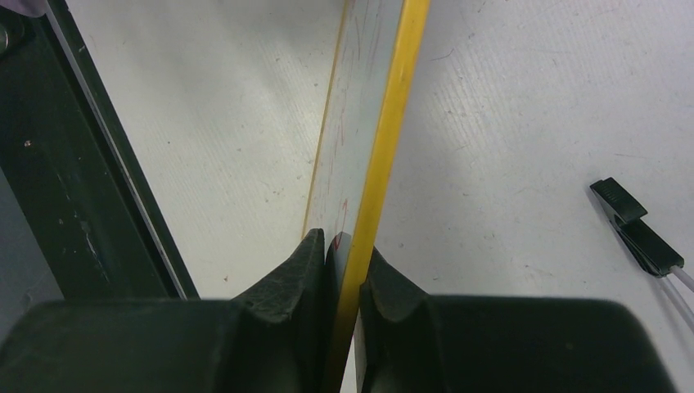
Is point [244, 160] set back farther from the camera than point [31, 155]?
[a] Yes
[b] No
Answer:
[b]
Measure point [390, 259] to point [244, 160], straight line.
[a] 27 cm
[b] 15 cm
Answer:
[b]
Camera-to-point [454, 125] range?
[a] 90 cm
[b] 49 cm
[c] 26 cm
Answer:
[c]
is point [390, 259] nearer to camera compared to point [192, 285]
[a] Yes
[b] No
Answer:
[a]
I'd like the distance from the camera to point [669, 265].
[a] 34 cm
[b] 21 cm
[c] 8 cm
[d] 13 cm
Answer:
[b]
